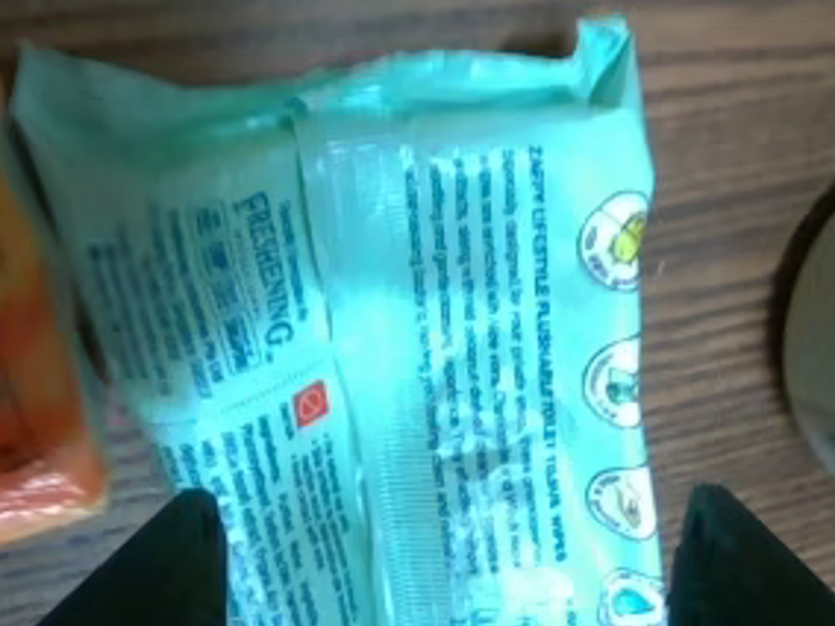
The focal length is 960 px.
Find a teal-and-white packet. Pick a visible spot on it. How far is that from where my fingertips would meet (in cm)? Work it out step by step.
Where the fingertips would meet: at (426, 543), depth ≈ 9.5 cm
Teal-and-white packet: at (351, 233), depth ≈ 12.2 cm
Ahead = object depth - fingertip depth = 12.2 - 9.5 = 2.7 cm
Right of the fingertips ≈ -1.0 cm
Down from the fingertips ≈ -3.0 cm
Straight-line distance = √(ahead² + right² + down²) = √(2.7² + (-1.0)² + (-3.0)²) = 4.2 cm
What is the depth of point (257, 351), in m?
0.12
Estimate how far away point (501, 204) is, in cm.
12.4
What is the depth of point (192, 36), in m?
0.13
